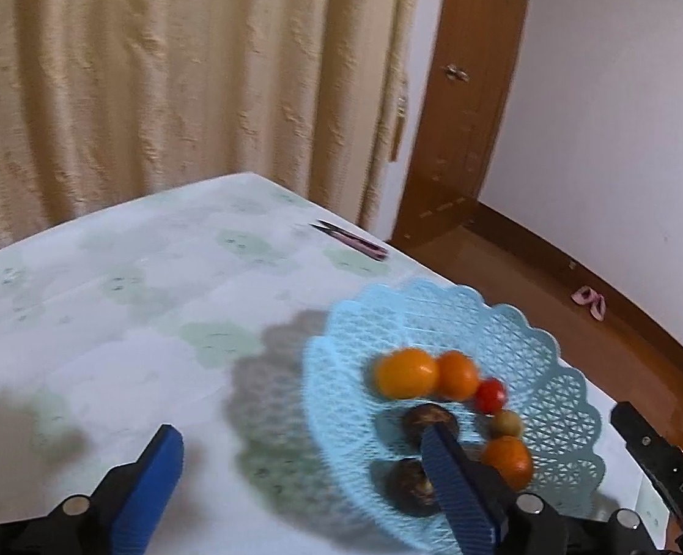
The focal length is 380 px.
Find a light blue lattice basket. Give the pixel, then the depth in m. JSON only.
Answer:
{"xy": [551, 353], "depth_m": 0.268}

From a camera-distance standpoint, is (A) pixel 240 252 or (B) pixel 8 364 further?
(A) pixel 240 252

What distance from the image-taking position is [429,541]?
15.4 cm

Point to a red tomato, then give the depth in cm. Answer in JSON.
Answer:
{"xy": [491, 394], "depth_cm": 25.8}

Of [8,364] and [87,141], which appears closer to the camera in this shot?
[8,364]

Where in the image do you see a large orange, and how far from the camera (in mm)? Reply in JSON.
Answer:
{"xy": [406, 372], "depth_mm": 246}

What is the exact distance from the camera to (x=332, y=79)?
83.3 centimetres

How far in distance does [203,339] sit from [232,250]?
0.13 metres

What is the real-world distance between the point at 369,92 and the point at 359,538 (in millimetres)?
945

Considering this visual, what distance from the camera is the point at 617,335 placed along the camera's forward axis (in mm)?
1876

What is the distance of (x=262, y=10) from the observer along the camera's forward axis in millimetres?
591

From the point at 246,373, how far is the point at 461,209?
7.517ft

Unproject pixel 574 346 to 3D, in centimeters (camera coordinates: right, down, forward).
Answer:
(124.5, 31.4, 169.2)

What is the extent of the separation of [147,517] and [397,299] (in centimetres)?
24.2

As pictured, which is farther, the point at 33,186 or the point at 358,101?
the point at 358,101

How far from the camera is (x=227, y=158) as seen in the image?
78.1 cm

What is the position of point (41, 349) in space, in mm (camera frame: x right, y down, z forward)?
(-251, 53, 237)

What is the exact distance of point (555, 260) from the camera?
87.16 inches

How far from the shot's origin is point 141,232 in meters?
0.40

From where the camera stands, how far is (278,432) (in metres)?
0.23
